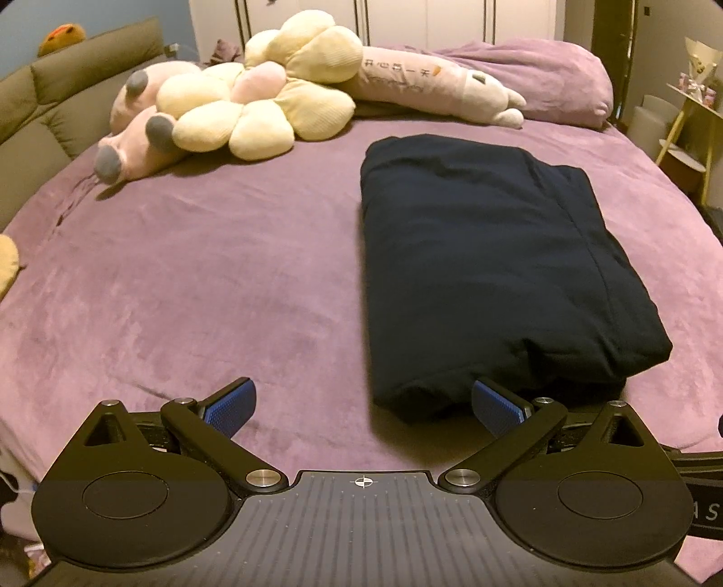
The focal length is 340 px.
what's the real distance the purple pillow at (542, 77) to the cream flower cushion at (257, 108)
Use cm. 77.4
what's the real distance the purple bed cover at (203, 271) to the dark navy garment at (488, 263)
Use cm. 34.6
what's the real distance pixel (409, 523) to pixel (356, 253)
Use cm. 36.9
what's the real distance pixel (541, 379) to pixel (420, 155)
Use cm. 27.5
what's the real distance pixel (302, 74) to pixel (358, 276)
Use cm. 62.1
